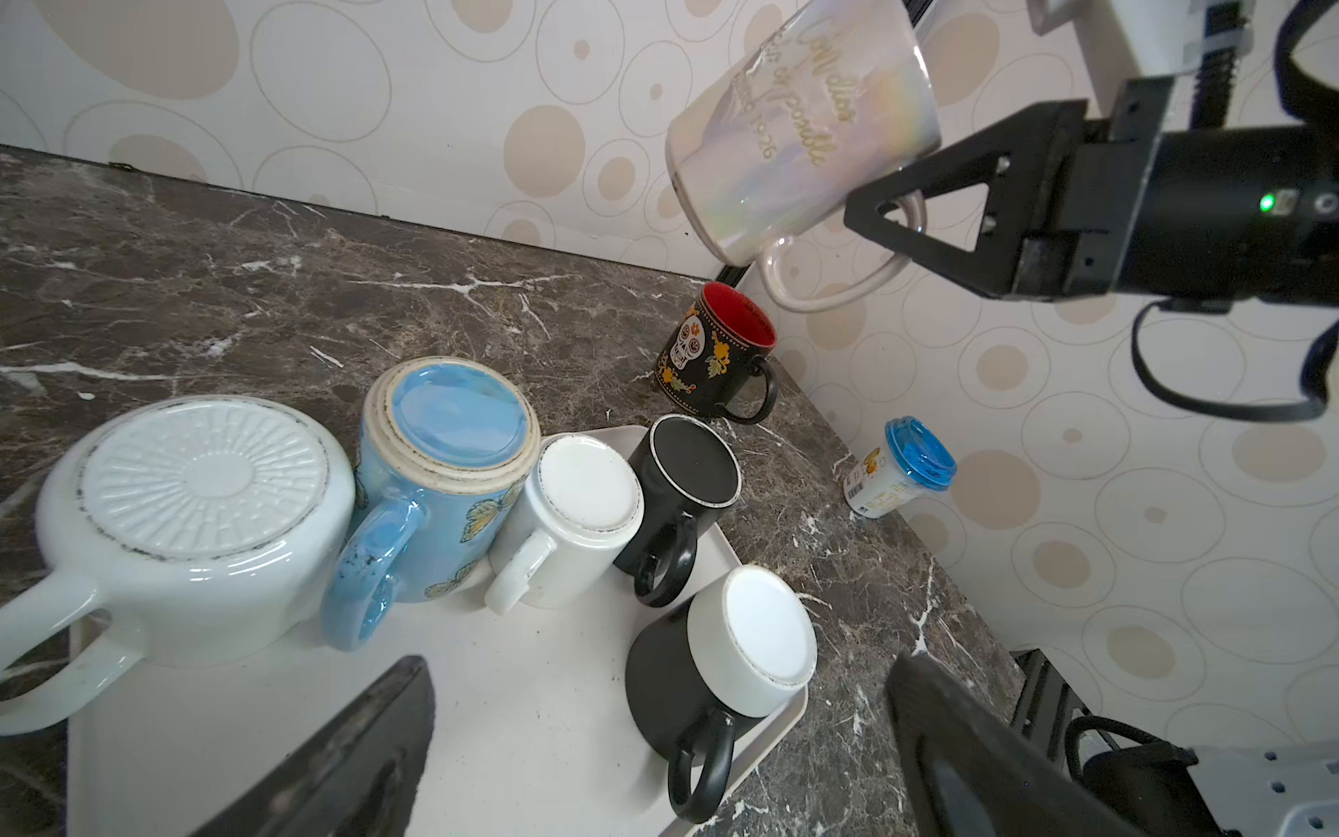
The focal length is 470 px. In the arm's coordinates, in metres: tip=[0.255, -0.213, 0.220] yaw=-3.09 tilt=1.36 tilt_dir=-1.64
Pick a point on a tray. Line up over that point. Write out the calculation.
Tray: at (541, 759)
Spot straight below the gripper: below the image
Offset right in the image ~ 0.042 m
Offset up in the image ~ 0.046 m
Image right, in the arm's axes = (cos(yaw), sin(yaw)) = (cos(-3.09), sin(-3.09)) = (-0.999, -0.052)
Image up, in the arm's axes = (-sin(yaw), cos(yaw)) = (0.052, -0.999)
Move = offset right * image right + offset up * image up = 0.042 * (-0.999, -0.052) + 0.046 * (0.052, -0.999) = (-0.040, -0.048) m
Target = tip + move = (0.255, -0.213) + (-0.040, -0.048) = (0.215, -0.261) m
Distance to move = sqrt((-0.040)**2 + (-0.048)**2) = 0.062 m
Lined up already (within 0.02 m)? 0.062 >= 0.02, so no
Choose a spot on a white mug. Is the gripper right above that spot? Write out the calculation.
White mug: at (574, 521)
Spot straight below the gripper: below the image
Offset right in the image ~ 0.016 m
Offset up in the image ~ 0.133 m
Image right, in the arm's axes = (cos(yaw), sin(yaw)) = (cos(-3.09), sin(-3.09)) = (-0.999, -0.052)
Image up, in the arm's axes = (-sin(yaw), cos(yaw)) = (0.052, -0.999)
Move = offset right * image right + offset up * image up = 0.016 * (-0.999, -0.052) + 0.133 * (0.052, -0.999) = (-0.009, -0.134) m
Target = tip + move = (0.255, -0.213) + (-0.009, -0.134) = (0.246, -0.347) m
Distance to move = sqrt((-0.009)**2 + (-0.134)**2) = 0.134 m
Lined up (within 0.02 m)? 0.134 >= 0.02, so no
